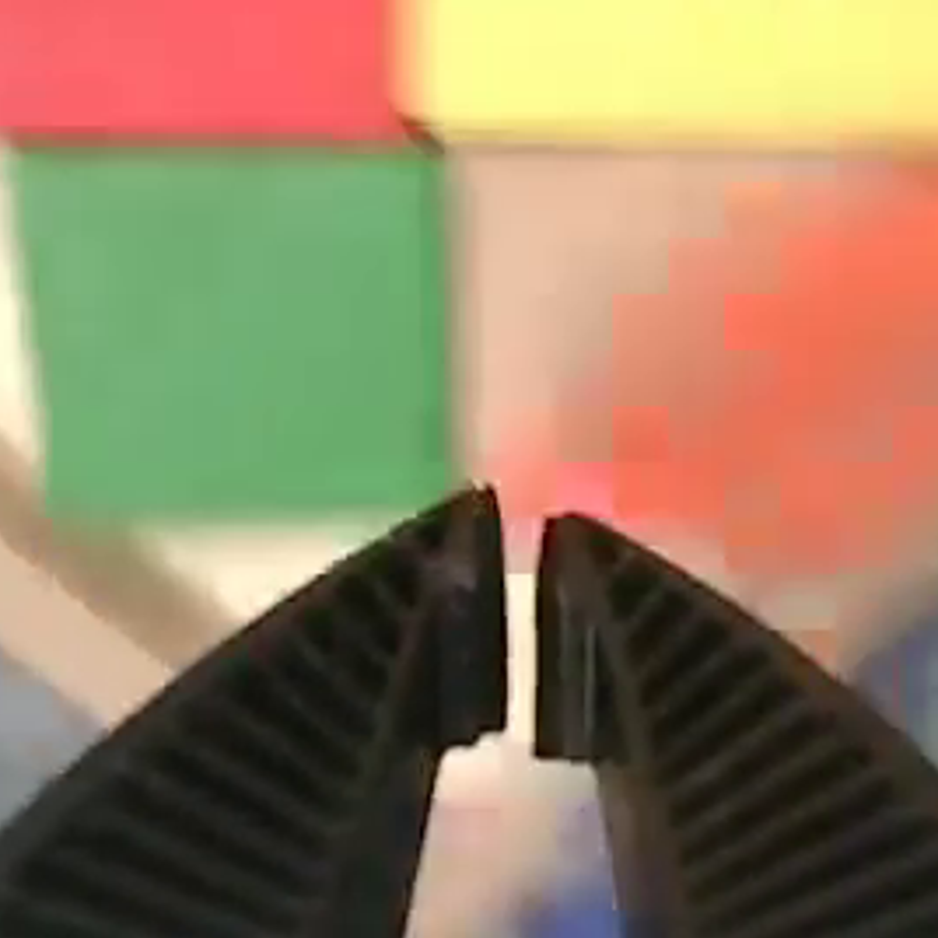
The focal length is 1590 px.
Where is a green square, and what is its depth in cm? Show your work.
Position in the image: (236, 302)
Endpoints: (35, 338), (444, 321)
Apparent size = sqrt((444 - 35)**2 + (338 - 321)**2) = 409 px
True size ~ 3.4 cm
Distance from the camera = focal length * true size / apparent size = 1590 * 3.4 / 409 = 13.2 cm
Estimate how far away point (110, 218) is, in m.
0.13
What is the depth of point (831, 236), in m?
0.13
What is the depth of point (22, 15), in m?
0.12
